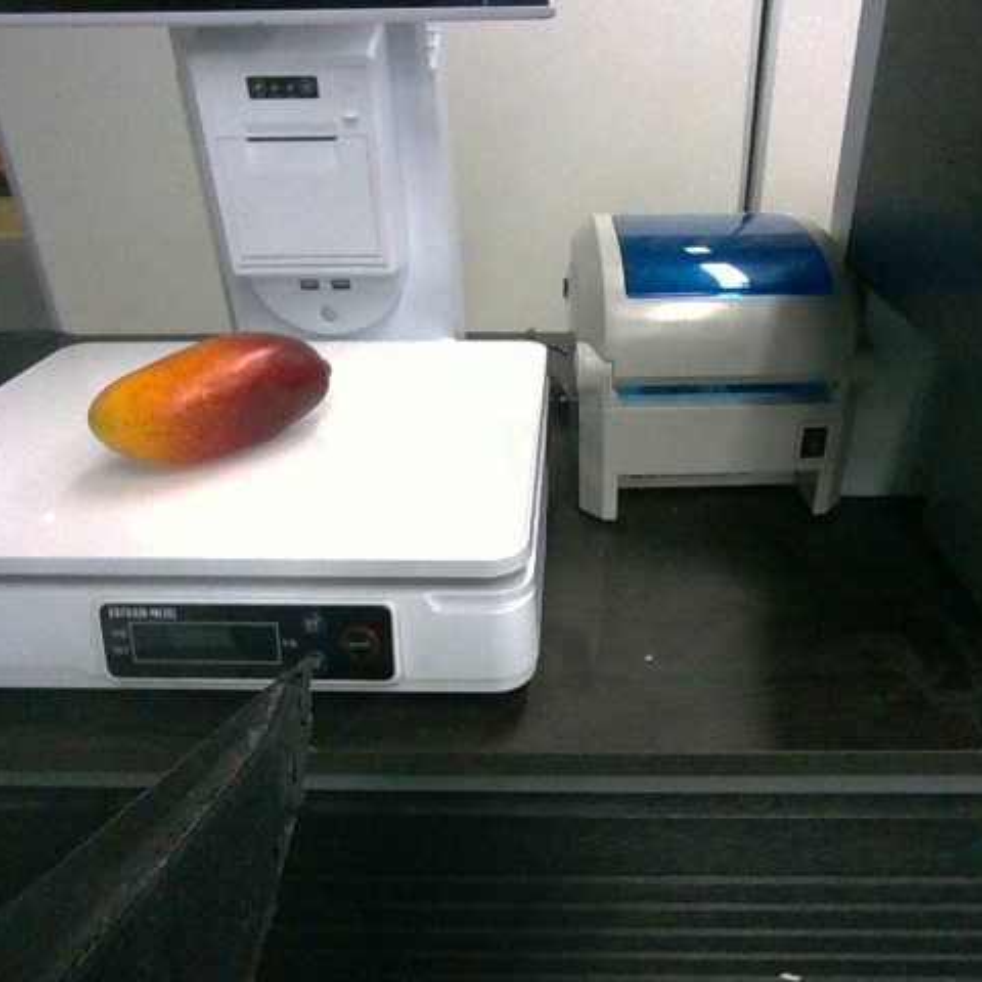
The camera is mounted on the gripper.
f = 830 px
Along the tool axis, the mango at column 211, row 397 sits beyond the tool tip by 0.299 metres.
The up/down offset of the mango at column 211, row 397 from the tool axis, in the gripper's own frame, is 0.084 metres down.
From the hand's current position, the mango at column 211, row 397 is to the left.
